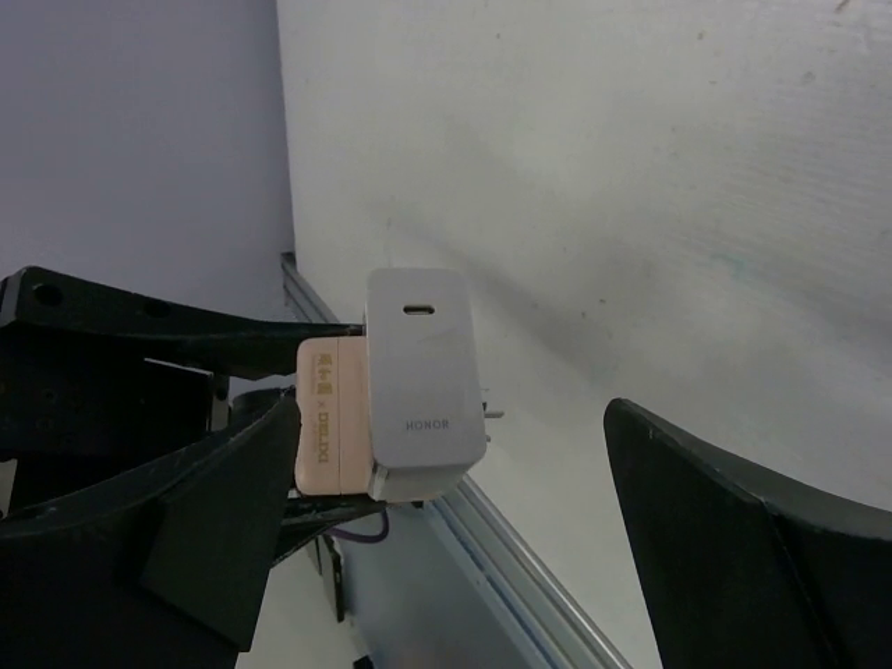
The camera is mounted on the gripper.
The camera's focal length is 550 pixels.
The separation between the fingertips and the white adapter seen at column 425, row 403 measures 0.6 inches.
